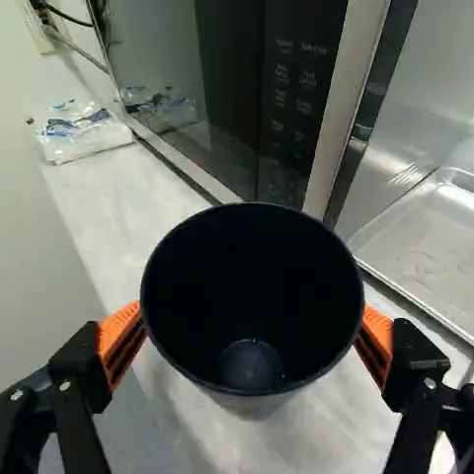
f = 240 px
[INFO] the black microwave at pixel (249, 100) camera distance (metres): 0.20
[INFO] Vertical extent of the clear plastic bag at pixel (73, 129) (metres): 0.06
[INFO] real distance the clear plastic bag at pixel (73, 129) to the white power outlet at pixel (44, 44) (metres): 0.17
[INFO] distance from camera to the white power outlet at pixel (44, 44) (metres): 0.45
